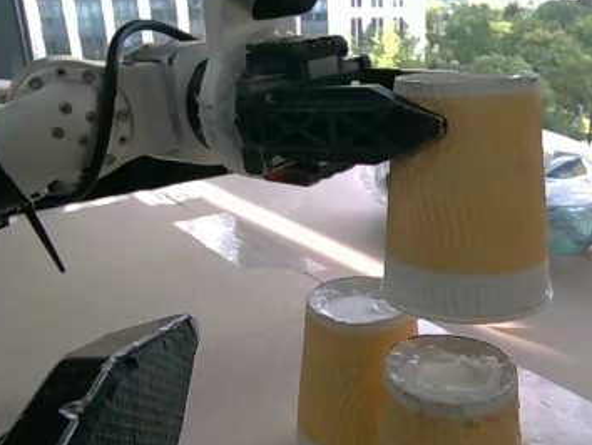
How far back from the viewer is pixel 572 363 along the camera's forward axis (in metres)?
0.391

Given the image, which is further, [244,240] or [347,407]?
[244,240]

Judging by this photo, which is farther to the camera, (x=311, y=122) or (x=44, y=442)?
(x=311, y=122)

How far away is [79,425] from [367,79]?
10.44 inches

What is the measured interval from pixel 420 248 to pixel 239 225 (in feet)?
1.394

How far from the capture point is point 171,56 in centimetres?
33.6

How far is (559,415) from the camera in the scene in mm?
345

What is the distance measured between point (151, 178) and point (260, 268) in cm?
19.9

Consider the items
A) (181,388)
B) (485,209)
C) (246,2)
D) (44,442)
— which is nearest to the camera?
(44,442)

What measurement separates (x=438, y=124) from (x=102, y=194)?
0.657 ft

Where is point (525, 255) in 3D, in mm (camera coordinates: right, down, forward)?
(90, 13, 251)

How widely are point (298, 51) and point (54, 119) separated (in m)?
0.123

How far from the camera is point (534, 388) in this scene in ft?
1.216

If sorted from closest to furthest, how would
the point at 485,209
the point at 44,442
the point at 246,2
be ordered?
the point at 44,442 < the point at 485,209 < the point at 246,2

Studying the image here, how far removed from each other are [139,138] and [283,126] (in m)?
0.098

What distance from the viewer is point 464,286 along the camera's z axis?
0.250 metres

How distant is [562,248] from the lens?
563 millimetres

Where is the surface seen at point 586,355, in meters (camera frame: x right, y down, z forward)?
(0.184, 0.085, 0.398)

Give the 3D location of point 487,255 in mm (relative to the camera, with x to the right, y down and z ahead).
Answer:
(74, 13, 248)

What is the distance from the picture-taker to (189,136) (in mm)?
340

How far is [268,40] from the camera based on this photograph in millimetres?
309

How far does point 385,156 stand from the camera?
25.9cm

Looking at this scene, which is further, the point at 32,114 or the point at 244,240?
the point at 244,240
